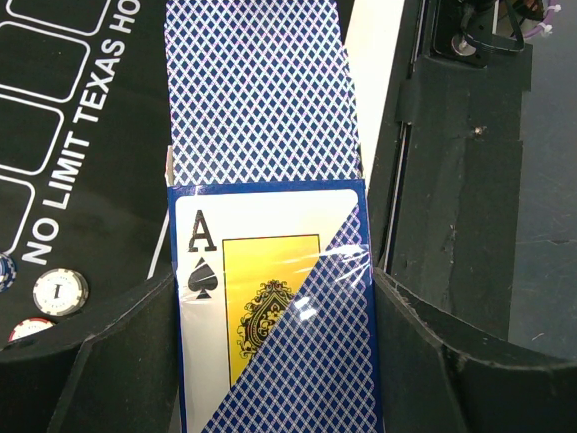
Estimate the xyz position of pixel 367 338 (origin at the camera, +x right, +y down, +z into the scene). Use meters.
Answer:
(0.016, 0.025, 0.080)

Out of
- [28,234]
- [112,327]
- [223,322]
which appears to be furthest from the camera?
[28,234]

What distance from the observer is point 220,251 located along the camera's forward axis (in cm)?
12.4

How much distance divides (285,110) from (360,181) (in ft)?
0.117

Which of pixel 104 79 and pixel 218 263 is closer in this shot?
pixel 218 263

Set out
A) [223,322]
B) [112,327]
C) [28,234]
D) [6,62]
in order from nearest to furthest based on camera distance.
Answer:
1. [112,327]
2. [223,322]
3. [28,234]
4. [6,62]

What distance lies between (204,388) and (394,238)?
12.61 inches

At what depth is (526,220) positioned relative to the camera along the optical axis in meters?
0.423

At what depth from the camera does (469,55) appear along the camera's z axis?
0.456m

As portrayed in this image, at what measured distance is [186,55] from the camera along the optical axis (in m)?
0.138

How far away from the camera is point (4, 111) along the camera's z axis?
0.384 meters

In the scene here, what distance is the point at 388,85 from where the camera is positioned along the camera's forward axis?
44.5cm

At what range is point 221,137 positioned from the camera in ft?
0.435

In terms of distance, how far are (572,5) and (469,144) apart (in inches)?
9.92

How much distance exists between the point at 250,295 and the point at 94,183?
315 mm

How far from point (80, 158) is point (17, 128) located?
6.7cm

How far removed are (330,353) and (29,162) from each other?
1.232ft

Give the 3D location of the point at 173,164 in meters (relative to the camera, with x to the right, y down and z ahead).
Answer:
(-0.037, -0.017, 0.129)

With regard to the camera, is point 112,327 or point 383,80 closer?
point 112,327

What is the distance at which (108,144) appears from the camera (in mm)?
389

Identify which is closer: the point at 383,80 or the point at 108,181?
the point at 108,181

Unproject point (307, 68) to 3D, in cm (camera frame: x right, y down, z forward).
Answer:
(0.7, -5.3, 14.1)

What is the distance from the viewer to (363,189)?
133 mm
